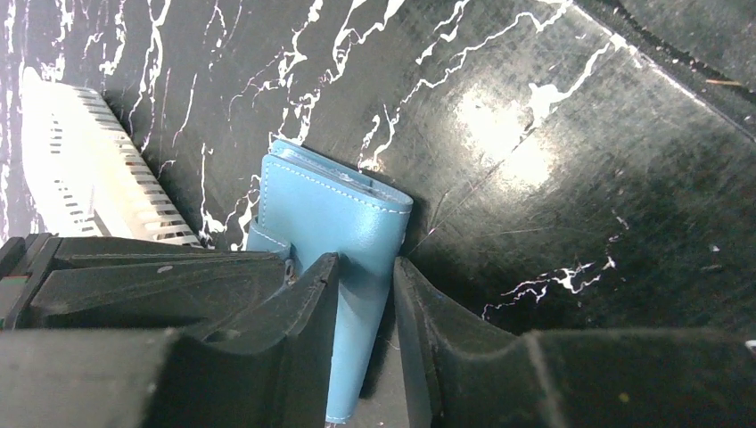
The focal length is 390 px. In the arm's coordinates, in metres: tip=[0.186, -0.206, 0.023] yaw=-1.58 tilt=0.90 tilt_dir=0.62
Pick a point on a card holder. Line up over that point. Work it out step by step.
Card holder: pixel (332, 211)
Where the gripper would land: (364, 263)
Gap right in the image ≈ -0.010 m
Gap up in the image ≈ 0.020 m
Image right, in the arm's axes = (cos(yaw), sin(yaw)) = (cos(-1.58), sin(-1.58)) = (-0.009, -1.000)
Image up, in the arm's axes = (-sin(yaw), cos(yaw)) = (1.000, -0.009)
Move = gap right × image right + gap up × image up = -0.010 × (-0.009, -1.000) + 0.020 × (1.000, -0.009) = (0.020, 0.010) m
New position = tip + move = (0.186, -0.206) + (0.020, 0.010) = (0.206, -0.196) m
Distance to move = √(0.020² + 0.010²) = 0.022 m
Lined up before moving (within 0.02 m)? 0.022 ≥ 0.02, so no
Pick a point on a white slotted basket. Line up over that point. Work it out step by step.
White slotted basket: pixel (101, 198)
Where the gripper would land: (364, 263)
Gap right in the image ≈ -0.239 m
Gap up in the image ≈ 0.006 m
Image right, in the arm's axes = (cos(yaw), sin(yaw)) = (cos(-1.58), sin(-1.58)) = (-0.009, -1.000)
Image up, in the arm's axes = (-sin(yaw), cos(yaw)) = (1.000, -0.009)
Move = gap right × image right + gap up × image up = -0.239 × (-0.009, -1.000) + 0.006 × (1.000, -0.009) = (0.008, 0.239) m
New position = tip + move = (0.186, -0.206) + (0.008, 0.239) = (0.194, 0.033) m
Distance to move = √(0.008² + 0.239²) = 0.239 m
Lined up before moving (within 0.02 m)? 0.239 ≥ 0.02, so no
